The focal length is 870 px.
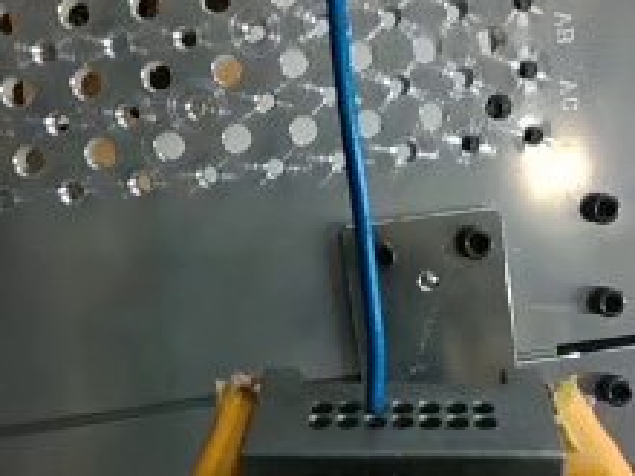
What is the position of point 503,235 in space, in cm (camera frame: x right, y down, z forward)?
(5.8, -0.1, 27.0)

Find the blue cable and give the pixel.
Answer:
[353,139]

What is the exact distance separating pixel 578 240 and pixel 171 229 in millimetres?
127

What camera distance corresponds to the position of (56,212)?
0.265 metres

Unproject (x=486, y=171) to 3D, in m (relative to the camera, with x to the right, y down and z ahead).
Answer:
(0.052, -0.021, 0.268)

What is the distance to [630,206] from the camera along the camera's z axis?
0.270 metres

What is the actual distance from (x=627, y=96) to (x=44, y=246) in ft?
0.599

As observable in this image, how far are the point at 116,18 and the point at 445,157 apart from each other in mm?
104

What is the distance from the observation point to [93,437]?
10.71 inches

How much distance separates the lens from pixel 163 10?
0.851ft

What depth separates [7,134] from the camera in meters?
0.262

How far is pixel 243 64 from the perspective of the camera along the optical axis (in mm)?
262

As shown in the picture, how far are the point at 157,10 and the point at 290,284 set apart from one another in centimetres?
8.9

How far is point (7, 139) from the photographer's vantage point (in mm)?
262

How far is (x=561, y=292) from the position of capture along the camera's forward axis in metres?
0.273
